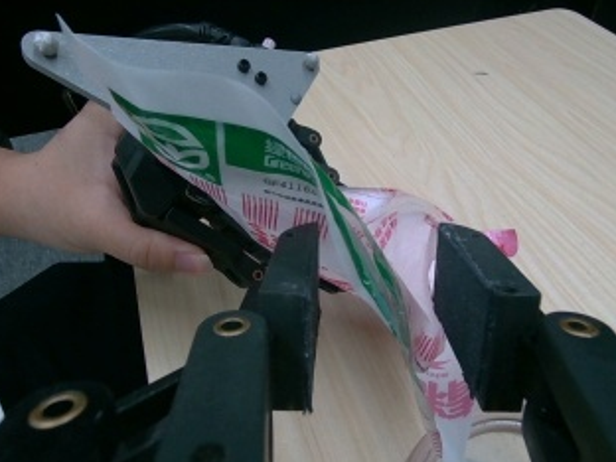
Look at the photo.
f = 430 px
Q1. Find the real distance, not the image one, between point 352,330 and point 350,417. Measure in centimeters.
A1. 5.3 centimeters

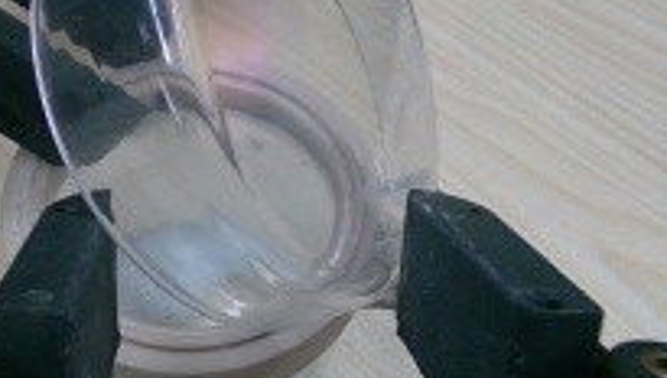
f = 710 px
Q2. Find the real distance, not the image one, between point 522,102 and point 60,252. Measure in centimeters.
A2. 25.3 centimeters

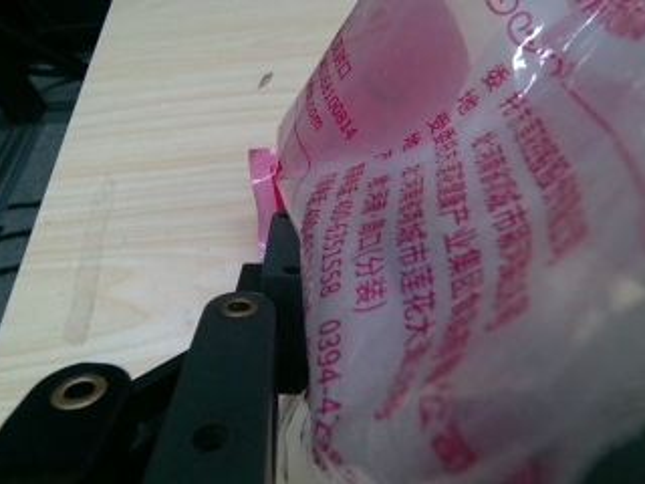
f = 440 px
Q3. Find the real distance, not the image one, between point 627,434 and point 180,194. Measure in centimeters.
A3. 18.9 centimeters

